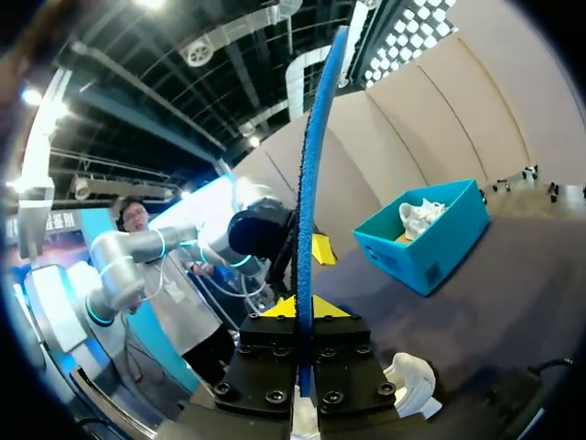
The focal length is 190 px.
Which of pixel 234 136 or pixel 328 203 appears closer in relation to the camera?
pixel 328 203

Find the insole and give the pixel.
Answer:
(311, 183)

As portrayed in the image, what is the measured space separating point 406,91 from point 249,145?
526.4 cm

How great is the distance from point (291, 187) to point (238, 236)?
5.537 feet

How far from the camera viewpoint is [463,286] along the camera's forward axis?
29.0 centimetres

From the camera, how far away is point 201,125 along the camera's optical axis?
4.31 meters

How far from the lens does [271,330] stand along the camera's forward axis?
0.07 meters

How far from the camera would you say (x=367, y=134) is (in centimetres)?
177.7

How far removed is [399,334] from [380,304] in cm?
13.1

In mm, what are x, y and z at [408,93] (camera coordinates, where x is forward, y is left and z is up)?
(1585, -1174, 1512)

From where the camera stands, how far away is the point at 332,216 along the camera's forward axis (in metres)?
1.89

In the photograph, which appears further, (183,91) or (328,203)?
(183,91)

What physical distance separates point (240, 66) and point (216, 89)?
80.3 centimetres

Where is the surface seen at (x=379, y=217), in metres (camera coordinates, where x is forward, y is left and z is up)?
(0.704, -0.283, 0.030)

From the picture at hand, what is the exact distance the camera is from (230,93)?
3819 millimetres

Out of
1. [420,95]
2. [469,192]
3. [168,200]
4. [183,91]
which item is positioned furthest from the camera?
[168,200]

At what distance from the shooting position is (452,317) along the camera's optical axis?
0.823ft

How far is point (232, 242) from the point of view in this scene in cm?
27.4
